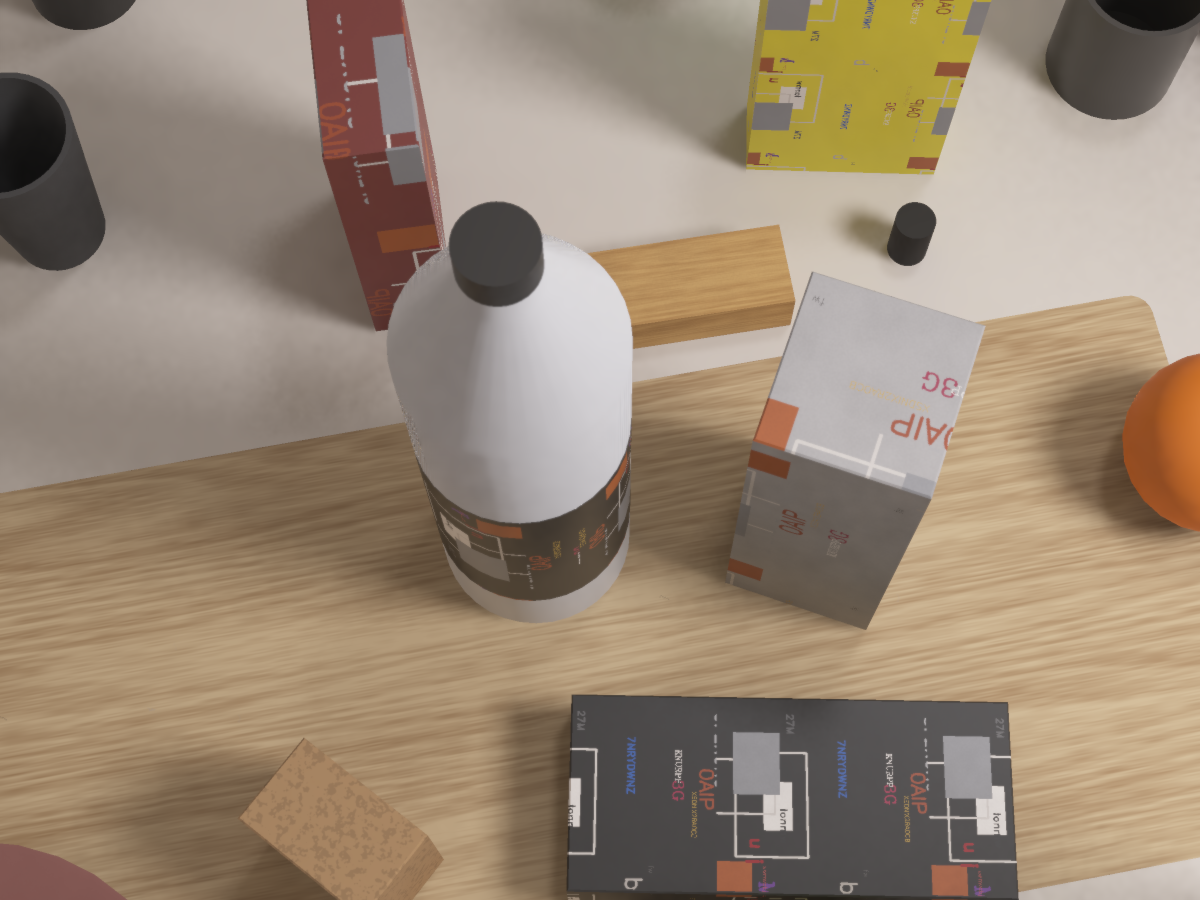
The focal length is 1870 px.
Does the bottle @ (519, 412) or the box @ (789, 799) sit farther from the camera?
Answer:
The box.
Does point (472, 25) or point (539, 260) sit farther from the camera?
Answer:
Point (472, 25).
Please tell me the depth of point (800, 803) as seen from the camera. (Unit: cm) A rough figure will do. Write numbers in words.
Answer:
Eighty-one centimetres.
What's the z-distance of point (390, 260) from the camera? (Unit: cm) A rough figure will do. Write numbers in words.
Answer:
Eighty-five centimetres.
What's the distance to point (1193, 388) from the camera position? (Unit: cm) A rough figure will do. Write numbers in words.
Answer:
Eighty-three centimetres.
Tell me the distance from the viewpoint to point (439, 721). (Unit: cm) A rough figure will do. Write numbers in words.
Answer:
Eighty-six centimetres.
